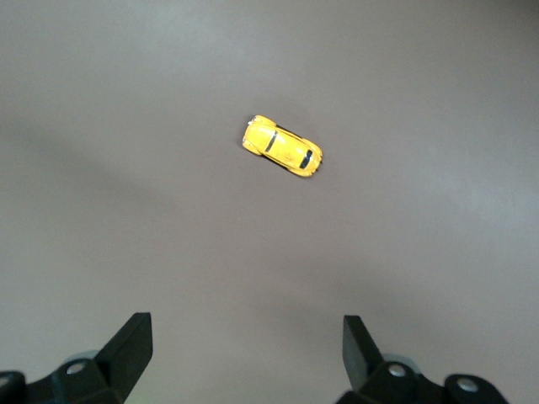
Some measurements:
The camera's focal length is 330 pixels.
1. how far should the hand go to the side and up or down to be in front of the yellow beetle car at (266, 139)
Round it.
Right 1 centimetre, then up 11 centimetres
2. I need the approach-axis distance from the fingertips to the yellow beetle car at (266, 139). Round it.
26 centimetres
